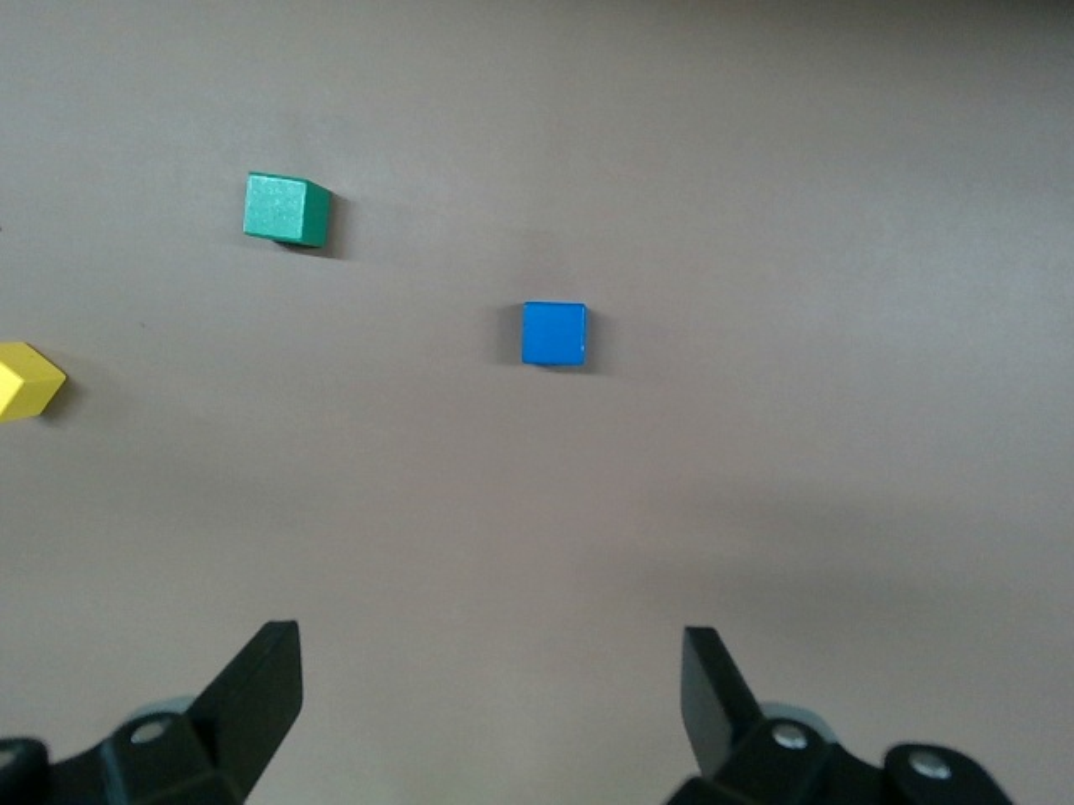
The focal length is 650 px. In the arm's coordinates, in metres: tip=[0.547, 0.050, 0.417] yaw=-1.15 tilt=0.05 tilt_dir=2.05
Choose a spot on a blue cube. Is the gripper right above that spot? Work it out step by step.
Blue cube: at (552, 334)
Spot straight below the gripper: (546, 415)
Gap right in the image: about 0.007 m
Gap up in the image: about 0.072 m
Image right, in the arm's axes = (cos(yaw), sin(yaw)) = (cos(-1.15), sin(-1.15)) = (0.408, -0.913)
Image up, in the arm's axes = (-sin(yaw), cos(yaw)) = (0.913, 0.408)
Move = gap right * image right + gap up * image up = 0.007 * (0.408, -0.913) + 0.072 * (0.913, 0.408) = (0.069, 0.023) m
New position = tip + move = (0.547, 0.050) + (0.069, 0.023) = (0.616, 0.073) m
Distance to move = sqrt(0.069^2 + 0.023^2) = 0.073 m
Lined up (within 0.02 m)? 0.073 >= 0.02, so no
